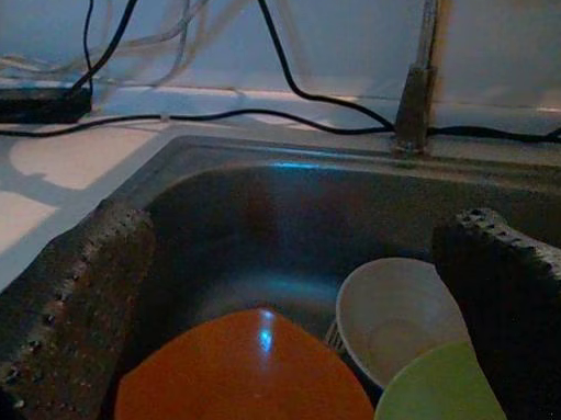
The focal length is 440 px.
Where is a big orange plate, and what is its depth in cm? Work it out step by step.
Pixel: (245, 384)
Edges: (121, 382), (357, 382)
Apparent size = 357 - 121 = 236 px
Actual size ≈ 19.5 cm
Depth = focal length · actual size / apparent size = 440 · 19.5 / 236 = 36.4 cm
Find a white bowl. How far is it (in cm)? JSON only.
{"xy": [399, 311], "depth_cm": 42.8}
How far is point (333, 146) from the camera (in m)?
0.487
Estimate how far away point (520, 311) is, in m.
0.074
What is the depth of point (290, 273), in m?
0.502
